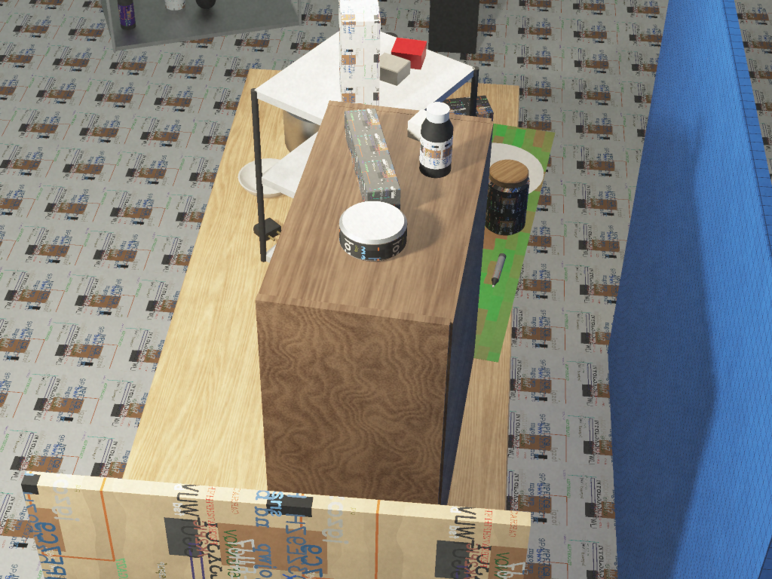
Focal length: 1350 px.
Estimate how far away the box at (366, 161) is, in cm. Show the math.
True span ~ 5.0 cm
Edges: (354, 165), (390, 155)
Span in pixels = sqrt((390 - 354)**2 + (165 - 155)**2) = 37 px
Depth = focal length * true span / span in pixels = 1350 * 5.0 / 37 = 182.4 cm
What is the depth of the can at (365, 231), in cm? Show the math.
True span ~ 8.3 cm
Edges: (339, 231), (406, 231)
Span in pixels = 406 - 339 = 67 px
Depth = focal length * true span / span in pixels = 1350 * 8.3 / 67 = 167.2 cm
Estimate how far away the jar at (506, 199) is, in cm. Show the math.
True span ~ 13.4 cm
Edges: (504, 234), (510, 160)
Span in pixels = sqrt((510 - 504)**2 + (234 - 160)**2) = 74 px
Depth = focal length * true span / span in pixels = 1350 * 13.4 / 74 = 244.5 cm
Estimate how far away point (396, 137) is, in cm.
187.7
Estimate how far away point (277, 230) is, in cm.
242.7
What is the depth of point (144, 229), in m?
3.63
